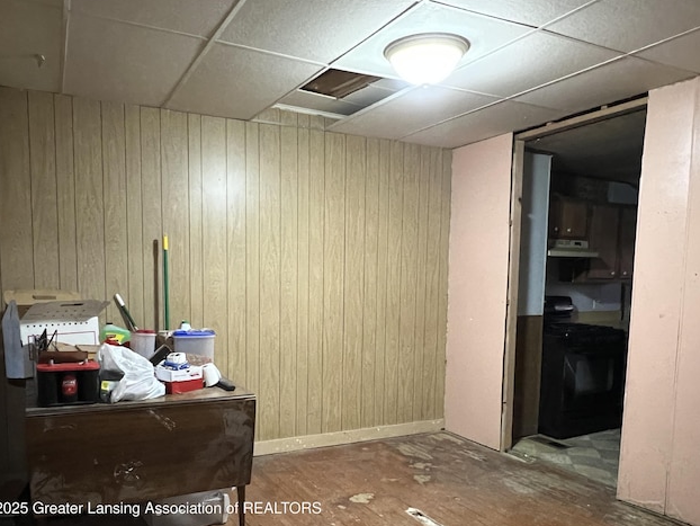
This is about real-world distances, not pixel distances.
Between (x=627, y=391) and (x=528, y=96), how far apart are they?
1811 mm

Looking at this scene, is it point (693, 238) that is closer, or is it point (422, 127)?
point (693, 238)

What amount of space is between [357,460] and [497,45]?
9.03 feet

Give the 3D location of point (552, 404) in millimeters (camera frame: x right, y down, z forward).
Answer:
(1670, 1172, 4095)

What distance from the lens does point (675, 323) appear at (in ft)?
8.75

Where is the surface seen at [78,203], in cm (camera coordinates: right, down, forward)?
(-164, -36, 301)

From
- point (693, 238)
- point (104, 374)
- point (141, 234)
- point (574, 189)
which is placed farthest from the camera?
point (574, 189)

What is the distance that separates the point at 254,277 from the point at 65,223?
3.95 feet

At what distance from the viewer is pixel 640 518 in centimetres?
268

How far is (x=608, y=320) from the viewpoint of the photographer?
211 inches

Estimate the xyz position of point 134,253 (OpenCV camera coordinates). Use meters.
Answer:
(-1.37, -0.06, 3.16)

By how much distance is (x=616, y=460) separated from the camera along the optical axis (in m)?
3.56

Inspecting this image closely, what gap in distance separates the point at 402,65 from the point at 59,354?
6.28 feet

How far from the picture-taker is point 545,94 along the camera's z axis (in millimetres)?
2835

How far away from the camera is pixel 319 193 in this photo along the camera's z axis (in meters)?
3.71

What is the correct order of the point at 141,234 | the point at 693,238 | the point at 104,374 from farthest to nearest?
1. the point at 141,234
2. the point at 693,238
3. the point at 104,374

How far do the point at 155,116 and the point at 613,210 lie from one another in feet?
13.5

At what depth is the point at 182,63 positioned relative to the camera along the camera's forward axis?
8.12ft

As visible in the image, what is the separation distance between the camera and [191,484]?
2.18 meters

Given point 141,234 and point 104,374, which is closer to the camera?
point 104,374

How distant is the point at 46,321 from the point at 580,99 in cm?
315

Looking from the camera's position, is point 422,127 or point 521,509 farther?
point 422,127

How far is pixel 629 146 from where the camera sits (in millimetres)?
3978
